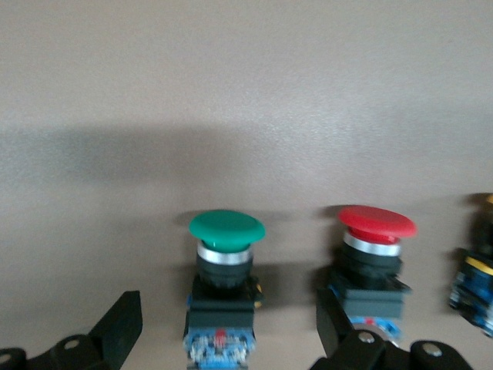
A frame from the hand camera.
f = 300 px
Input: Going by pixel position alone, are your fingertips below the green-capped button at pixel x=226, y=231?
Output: Yes.
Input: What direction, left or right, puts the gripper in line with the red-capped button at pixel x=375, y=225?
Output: Right.
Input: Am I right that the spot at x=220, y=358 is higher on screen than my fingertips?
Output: No.
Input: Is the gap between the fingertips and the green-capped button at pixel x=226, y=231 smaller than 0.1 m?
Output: Yes.
